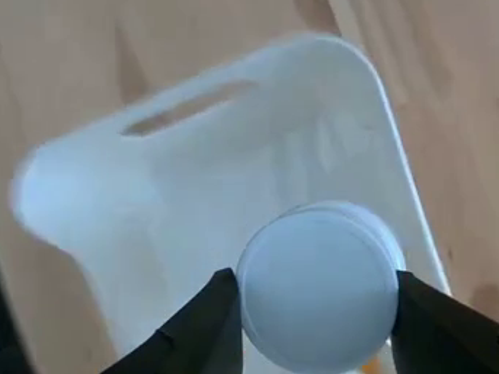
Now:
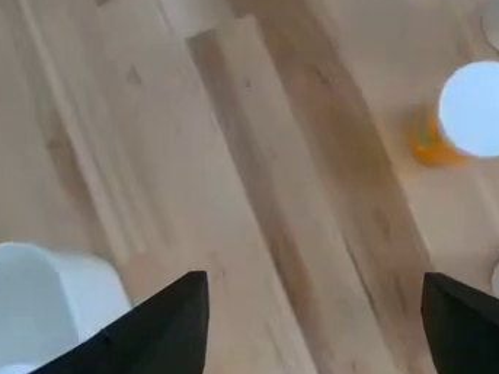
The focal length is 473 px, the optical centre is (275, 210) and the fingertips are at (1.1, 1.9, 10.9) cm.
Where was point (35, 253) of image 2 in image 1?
[350, 54]
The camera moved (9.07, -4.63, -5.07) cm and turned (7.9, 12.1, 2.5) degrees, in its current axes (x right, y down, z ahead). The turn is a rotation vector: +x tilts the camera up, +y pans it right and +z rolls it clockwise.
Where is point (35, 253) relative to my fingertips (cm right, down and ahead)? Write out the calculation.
Match in image 1: (350, 54)
Lens distortion: small
Without the rotation = (350, 54) rotated by (-7.9, -12.1, -2.5) degrees = (243, 124)
Parallax in x = 243 - 35 = 208 px
Pixels from centre = 243 - 275 = -32 px
Depth = (focal length · move right - pixels from centre · move ahead) / parallax = (473 · 9.07 - (-32) · (-5.07)) / 208 = (4290.11 - 162.24) / 208 = 4127.87 / 208 = 19.8 cm
Right of the camera = (x - centre x) · depth / focal length = (35 - 275) · 19.8 / 473 = -10.0 cm
Down from the camera = (y - centre y) · depth / focal length = (253 - 210) · 19.8 / 473 = 1.8 cm
From the fingertips = (right, down, depth) - fingertips = (-10.0, 1.8, 19.8) - (1.1, 1.9, 10.9) = (-11.1, -0.1, 8.9) cm
Would the fingertips close on that exact spot? no
